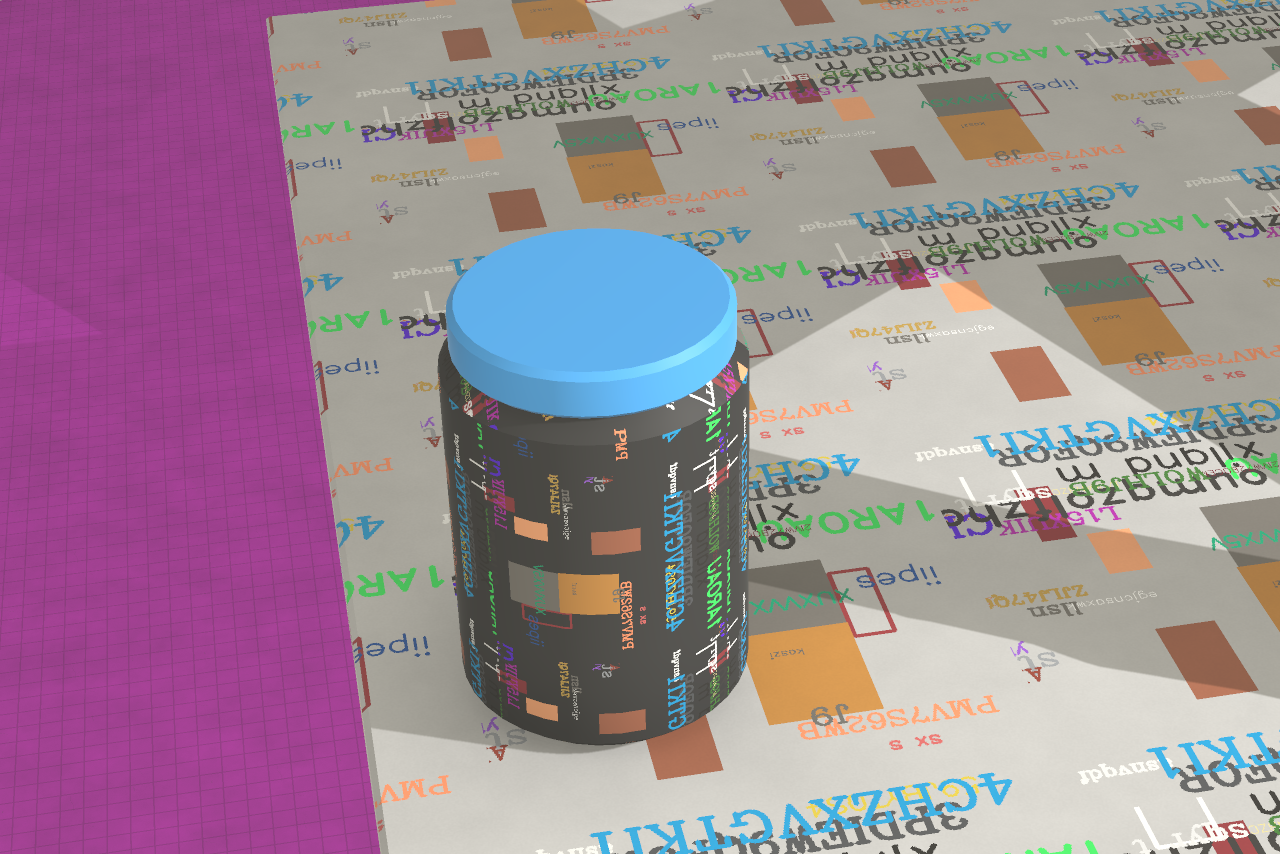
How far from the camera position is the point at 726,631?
0.682 metres

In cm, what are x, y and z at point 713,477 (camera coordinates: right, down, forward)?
(2.1, 1.4, 64.5)

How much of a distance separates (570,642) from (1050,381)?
0.265m

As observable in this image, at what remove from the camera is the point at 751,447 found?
81.6cm

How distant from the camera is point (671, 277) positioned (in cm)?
65.3

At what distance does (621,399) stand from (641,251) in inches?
2.57

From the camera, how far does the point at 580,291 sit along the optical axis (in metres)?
0.648

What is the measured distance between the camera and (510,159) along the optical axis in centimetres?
100.1

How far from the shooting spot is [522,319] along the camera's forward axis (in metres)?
0.636

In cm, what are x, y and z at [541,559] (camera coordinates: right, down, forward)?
(-2.8, 3.7, 64.5)

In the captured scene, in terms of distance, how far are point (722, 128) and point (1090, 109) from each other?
0.541 feet

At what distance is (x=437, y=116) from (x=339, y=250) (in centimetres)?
12.4

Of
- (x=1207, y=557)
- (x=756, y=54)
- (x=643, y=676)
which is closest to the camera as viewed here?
(x=643, y=676)

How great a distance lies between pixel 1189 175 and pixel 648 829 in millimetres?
449

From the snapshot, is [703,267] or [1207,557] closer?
[703,267]

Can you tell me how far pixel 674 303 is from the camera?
64.1cm

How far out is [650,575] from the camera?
64.9 centimetres

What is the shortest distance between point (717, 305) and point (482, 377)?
6.9 centimetres

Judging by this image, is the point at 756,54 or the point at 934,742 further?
the point at 756,54

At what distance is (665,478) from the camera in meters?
0.632

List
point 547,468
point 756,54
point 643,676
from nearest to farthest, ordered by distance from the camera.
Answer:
point 547,468
point 643,676
point 756,54

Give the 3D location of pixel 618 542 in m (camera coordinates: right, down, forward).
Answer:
(-0.006, 0.032, 0.639)

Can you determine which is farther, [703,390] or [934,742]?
[934,742]
